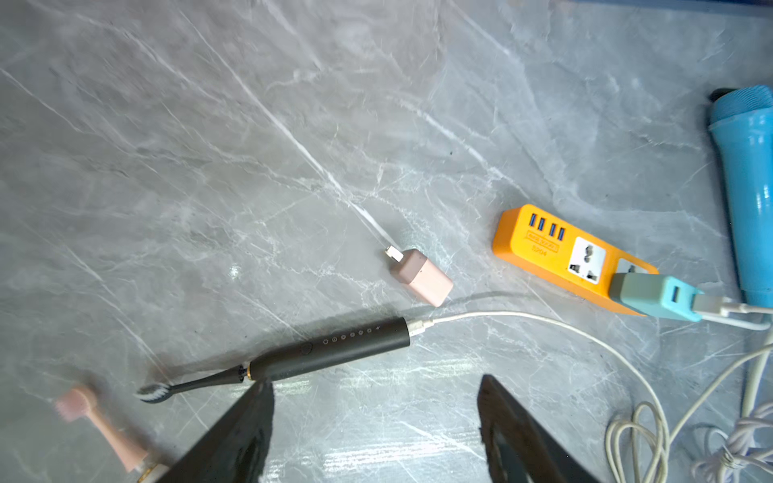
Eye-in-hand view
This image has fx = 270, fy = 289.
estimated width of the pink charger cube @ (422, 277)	2.8 centimetres
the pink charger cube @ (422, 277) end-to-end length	6.9 centimetres
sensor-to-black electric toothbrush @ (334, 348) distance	22.8 centimetres
